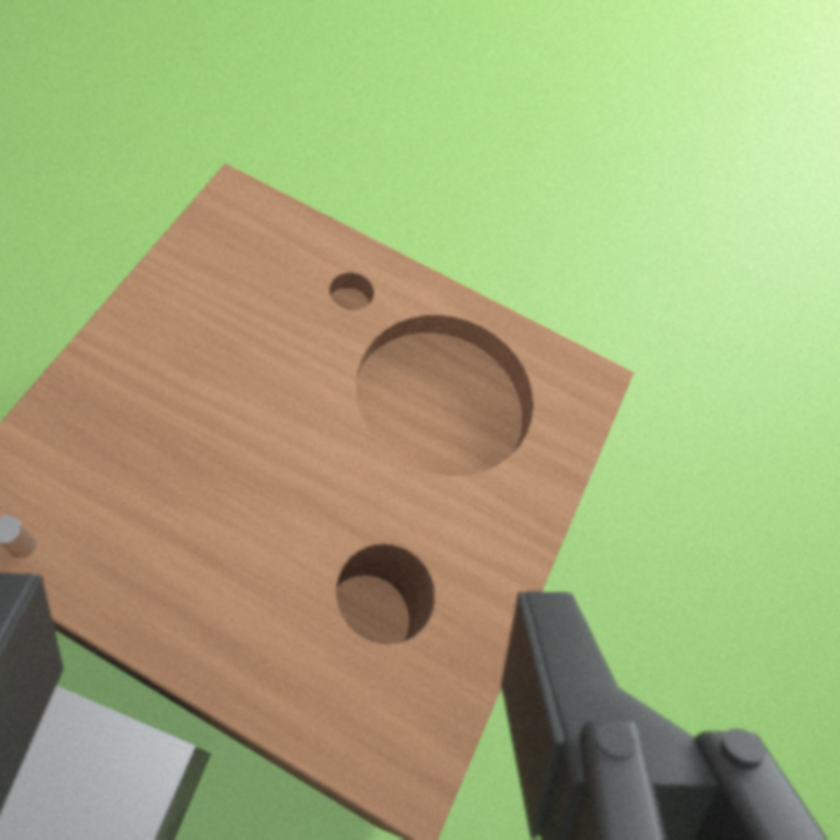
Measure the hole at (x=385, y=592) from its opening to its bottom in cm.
approx. 3.2 cm
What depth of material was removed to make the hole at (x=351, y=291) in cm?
approx. 0.8 cm
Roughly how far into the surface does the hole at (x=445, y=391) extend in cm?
approx. 0.9 cm
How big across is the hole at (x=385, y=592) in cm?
approx. 2.3 cm
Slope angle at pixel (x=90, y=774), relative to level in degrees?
approx. 0°
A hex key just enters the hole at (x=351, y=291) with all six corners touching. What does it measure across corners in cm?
approx. 1.3 cm
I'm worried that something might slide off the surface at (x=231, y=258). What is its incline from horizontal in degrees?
approx. 0°
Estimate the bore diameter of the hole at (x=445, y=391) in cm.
approx. 4.7 cm
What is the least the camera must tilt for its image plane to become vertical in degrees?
approx. 62°
